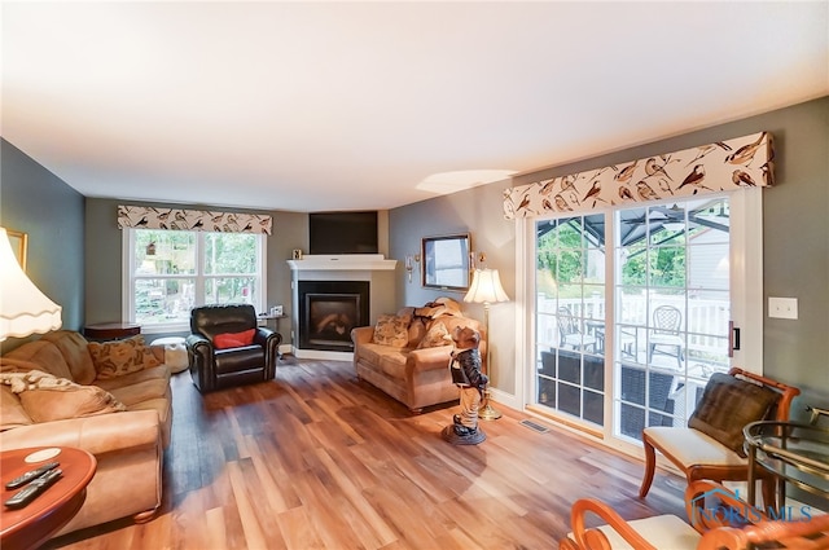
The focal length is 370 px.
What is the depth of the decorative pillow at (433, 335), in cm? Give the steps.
Endpoints: (419, 343), (452, 343)
True span ≈ 35.2 cm
Span in pixels = 452 − 419 = 33 px
Depth = focal length × true span / span in pixels = 370 × 35.2 / 33 = 394.7 cm
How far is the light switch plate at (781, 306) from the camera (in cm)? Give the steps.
Endpoints: (767, 308), (798, 308)
True span ≈ 17.4 cm
Span in pixels = 798 − 767 = 31 px
Depth = focal length × true span / span in pixels = 370 × 17.4 / 31 = 207.7 cm
